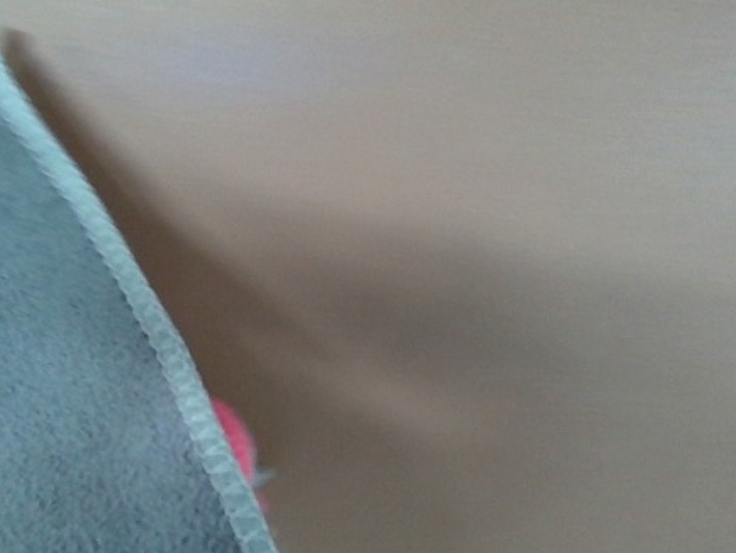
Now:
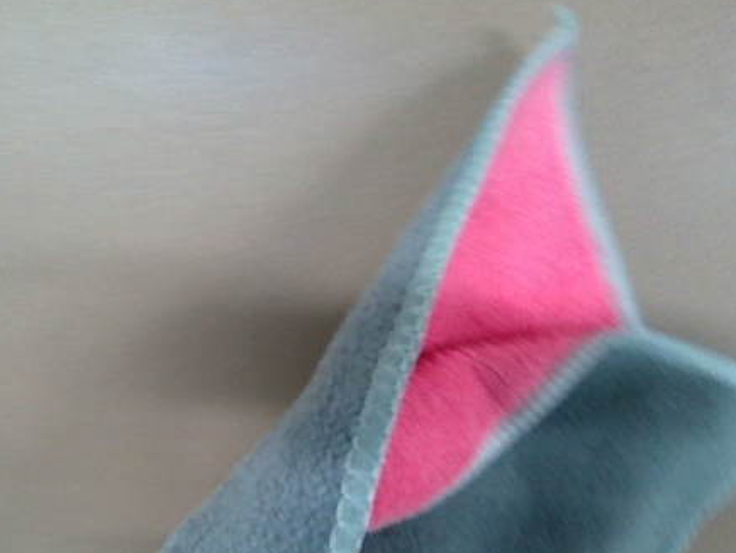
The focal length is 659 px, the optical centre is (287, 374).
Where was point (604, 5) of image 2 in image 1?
out of view
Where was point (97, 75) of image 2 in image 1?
out of view
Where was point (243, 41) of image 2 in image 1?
out of view
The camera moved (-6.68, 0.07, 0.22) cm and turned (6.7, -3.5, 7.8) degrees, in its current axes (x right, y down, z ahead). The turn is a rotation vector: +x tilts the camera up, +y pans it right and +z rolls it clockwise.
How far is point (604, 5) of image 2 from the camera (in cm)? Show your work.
Match in image 1: out of view, so can't triangulate
Depth by eye: about 16.8 cm
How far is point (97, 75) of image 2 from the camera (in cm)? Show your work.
Match in image 1: out of view, so can't triangulate
Depth by eye: about 17.3 cm
